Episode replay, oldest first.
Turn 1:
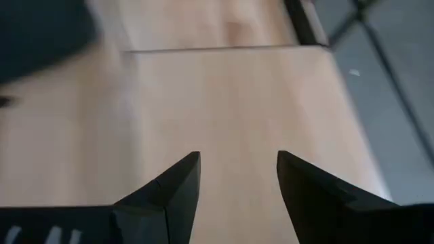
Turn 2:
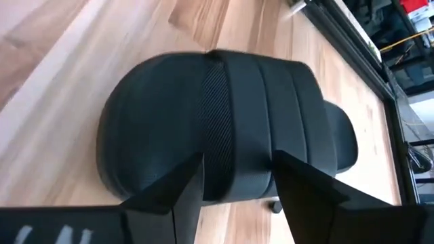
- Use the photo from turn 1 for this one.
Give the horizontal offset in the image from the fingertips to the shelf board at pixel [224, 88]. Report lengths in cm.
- 0.7 cm to the left.
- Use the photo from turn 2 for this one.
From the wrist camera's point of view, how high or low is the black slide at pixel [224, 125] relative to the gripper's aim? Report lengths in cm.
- 1.8 cm up.
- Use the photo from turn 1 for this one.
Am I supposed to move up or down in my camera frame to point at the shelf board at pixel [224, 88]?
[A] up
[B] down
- A
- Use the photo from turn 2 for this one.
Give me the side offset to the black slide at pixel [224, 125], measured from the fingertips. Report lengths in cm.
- 0.9 cm to the left.
